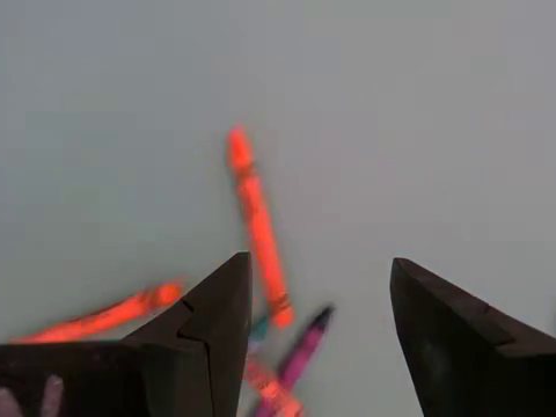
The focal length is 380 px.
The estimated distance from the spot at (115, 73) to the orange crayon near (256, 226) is eight centimetres.
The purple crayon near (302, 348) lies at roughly seventeen centimetres from the camera.
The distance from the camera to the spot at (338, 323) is eighteen centimetres.
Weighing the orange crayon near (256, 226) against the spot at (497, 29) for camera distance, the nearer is the orange crayon near (256, 226).
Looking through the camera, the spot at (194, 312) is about seven centimetres away.
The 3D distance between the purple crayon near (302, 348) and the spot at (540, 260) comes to fifteen centimetres.
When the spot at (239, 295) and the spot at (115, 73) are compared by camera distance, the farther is the spot at (115, 73).
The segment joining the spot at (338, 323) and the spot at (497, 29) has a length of seventeen centimetres.
